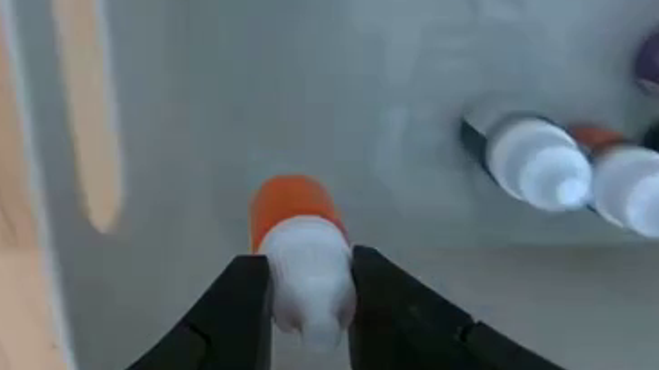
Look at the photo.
What is the distance between the camera and pixel (65,83)? (Unit: inches) Return JSON.
Answer:
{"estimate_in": 6.2}
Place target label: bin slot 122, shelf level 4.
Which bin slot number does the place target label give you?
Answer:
The label gives bin slot 122.
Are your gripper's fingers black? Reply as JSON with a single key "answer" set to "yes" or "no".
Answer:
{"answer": "yes"}
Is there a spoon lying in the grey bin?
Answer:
No, there is no spoon to be seen in the bin.
Tell me how far it is between pixel (300,208) and the orange food coloring bottle at (293,244). (Unit: inches) Return JSON.
Answer:
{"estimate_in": 0.6}
The orange food coloring bottle at (293,244) is how far from the camera? (Unit: inches) Return JSON.
Answer:
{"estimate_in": 4.1}
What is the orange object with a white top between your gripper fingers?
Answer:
a small bottle
